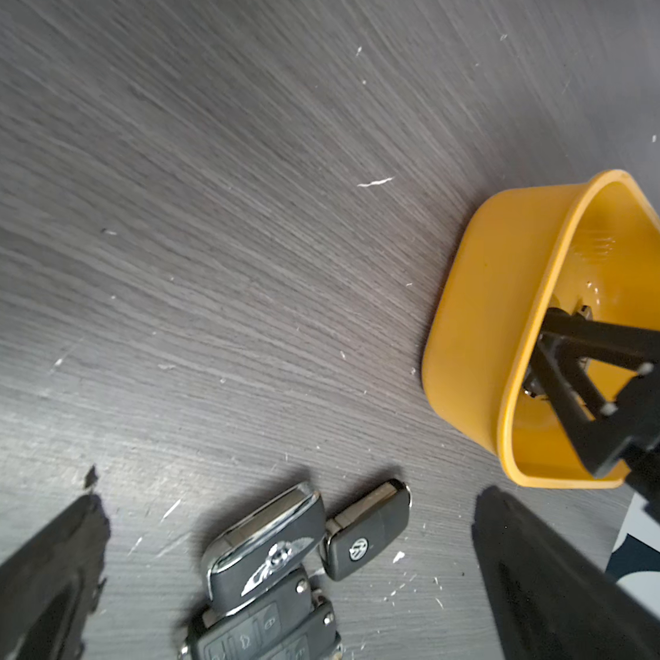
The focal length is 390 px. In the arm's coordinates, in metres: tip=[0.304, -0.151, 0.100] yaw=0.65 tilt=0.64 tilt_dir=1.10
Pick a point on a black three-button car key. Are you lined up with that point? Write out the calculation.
Black three-button car key: at (373, 521)
Spot straight below the gripper: (173, 388)
Offset right in the image ≈ 0.105 m
Offset up in the image ≈ -0.097 m
Image right, in the arm's axes = (cos(yaw), sin(yaw)) = (cos(0.65), sin(0.65)) = (0.796, 0.605)
Image up, in the arm's axes = (-sin(yaw), cos(yaw)) = (-0.605, 0.796)
Move = offset right · image right + offset up · image up = 0.105 · (0.796, 0.605) + (-0.097) · (-0.605, 0.796) = (0.142, -0.014) m
New position = tip + move = (0.304, -0.151) + (0.142, -0.014) = (0.446, -0.165) m
Length of the move = √(0.142² + (-0.014)²) = 0.143 m
Lined up (within 0.02 m)? 0.143 ≥ 0.02, so no
